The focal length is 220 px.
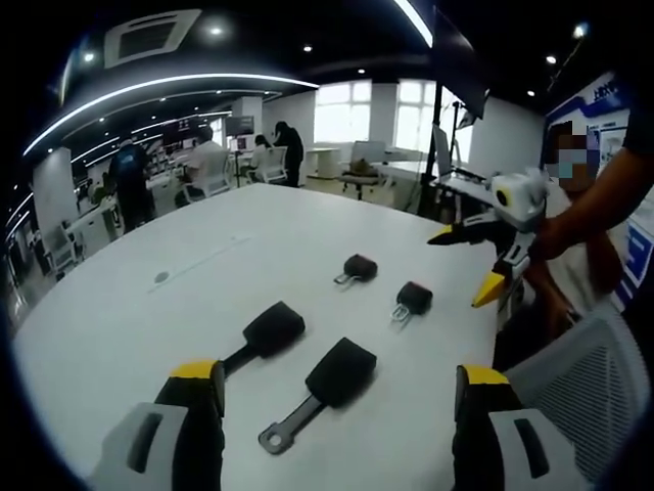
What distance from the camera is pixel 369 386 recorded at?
22.6 cm

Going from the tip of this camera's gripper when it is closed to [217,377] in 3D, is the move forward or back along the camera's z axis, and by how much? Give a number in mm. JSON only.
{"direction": "back", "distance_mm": 33}

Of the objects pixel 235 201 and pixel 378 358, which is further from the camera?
pixel 235 201

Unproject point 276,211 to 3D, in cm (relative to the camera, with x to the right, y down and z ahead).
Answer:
(-20.7, -17.6, 71.1)

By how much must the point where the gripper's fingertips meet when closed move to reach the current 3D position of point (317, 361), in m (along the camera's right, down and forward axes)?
(-0.028, 0.068, 0.139)

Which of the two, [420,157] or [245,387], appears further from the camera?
[420,157]

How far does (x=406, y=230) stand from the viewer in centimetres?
60.0

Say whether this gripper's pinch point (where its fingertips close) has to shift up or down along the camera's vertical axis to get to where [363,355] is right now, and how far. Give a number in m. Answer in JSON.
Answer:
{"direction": "down", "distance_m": 0.049}

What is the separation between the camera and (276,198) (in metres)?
0.831

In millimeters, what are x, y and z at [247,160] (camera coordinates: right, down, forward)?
(-1488, -1713, 3120)

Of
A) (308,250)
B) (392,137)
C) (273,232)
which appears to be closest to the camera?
(308,250)

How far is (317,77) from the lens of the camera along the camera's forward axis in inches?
145.18

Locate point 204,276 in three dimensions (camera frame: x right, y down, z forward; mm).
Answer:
(-273, 30, 389)

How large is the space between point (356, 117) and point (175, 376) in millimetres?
5175

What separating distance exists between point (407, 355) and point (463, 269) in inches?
11.32

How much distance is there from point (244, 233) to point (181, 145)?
3.688 meters

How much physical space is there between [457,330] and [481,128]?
412.2 cm

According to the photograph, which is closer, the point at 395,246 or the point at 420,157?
the point at 395,246

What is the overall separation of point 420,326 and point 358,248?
251mm

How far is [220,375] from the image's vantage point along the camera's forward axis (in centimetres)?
8.9

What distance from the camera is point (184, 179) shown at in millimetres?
2218

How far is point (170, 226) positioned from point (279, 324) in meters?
0.689

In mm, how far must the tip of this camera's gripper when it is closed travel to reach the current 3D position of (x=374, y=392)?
146

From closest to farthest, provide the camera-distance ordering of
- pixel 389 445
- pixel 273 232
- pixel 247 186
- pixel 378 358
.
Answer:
pixel 389 445 < pixel 378 358 < pixel 273 232 < pixel 247 186

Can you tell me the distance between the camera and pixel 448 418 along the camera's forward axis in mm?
178

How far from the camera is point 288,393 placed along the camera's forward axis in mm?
214

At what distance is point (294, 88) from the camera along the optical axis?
4371 millimetres
